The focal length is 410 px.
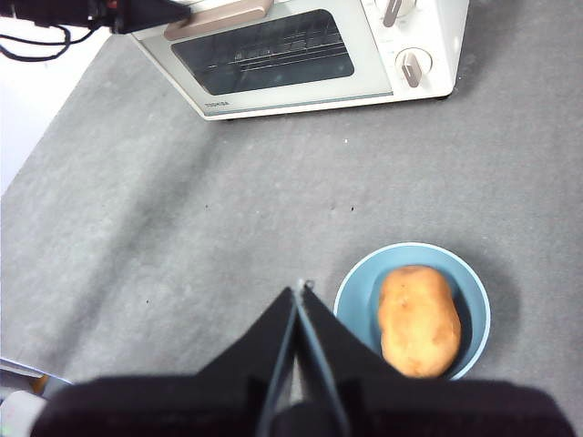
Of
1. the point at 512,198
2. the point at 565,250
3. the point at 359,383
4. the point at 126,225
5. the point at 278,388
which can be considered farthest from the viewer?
the point at 126,225

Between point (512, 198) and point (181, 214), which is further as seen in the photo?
point (181, 214)

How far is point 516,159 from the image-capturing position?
40.6cm

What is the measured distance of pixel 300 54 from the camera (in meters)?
0.462

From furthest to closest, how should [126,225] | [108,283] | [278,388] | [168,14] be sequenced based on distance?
1. [126,225]
2. [108,283]
3. [168,14]
4. [278,388]

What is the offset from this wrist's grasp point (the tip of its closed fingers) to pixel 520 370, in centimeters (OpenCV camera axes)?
(17.3, 9.4, 18.8)

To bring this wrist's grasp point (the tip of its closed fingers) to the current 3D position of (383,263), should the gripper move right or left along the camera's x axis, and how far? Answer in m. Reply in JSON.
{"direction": "right", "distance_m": 0.078}

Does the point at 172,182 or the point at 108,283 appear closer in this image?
the point at 108,283

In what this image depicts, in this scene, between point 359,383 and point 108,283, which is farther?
point 108,283

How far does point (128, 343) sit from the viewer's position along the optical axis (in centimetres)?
50.2

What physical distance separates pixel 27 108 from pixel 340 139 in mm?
749

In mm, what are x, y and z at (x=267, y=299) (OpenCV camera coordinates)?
(-35, 90, 450)

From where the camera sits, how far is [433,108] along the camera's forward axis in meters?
0.481

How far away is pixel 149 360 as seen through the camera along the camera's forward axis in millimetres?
476

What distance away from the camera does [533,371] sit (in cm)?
31.7

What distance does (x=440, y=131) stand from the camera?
1.513 feet

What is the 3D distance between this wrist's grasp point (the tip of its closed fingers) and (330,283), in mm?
300

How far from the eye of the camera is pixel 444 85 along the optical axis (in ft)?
1.437

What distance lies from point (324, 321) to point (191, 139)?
600mm

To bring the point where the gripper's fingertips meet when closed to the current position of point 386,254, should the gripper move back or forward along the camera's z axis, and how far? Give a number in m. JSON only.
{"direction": "forward", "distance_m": 0.236}

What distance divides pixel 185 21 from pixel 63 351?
0.442 metres

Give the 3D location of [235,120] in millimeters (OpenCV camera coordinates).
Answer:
(-98, -149, 633)

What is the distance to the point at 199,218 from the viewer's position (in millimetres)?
559

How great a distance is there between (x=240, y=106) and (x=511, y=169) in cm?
36.0

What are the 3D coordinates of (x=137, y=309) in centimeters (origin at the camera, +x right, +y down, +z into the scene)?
(-20.5, 11.7, 52.4)

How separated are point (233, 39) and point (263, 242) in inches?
9.34

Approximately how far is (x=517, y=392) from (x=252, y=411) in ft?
0.122
